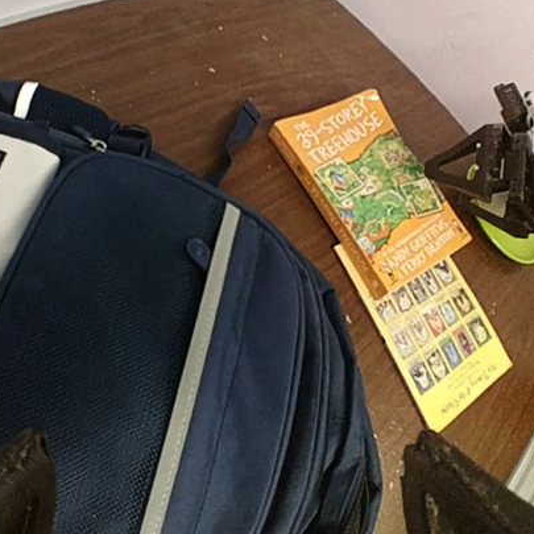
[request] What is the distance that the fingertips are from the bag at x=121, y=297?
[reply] 137 mm.
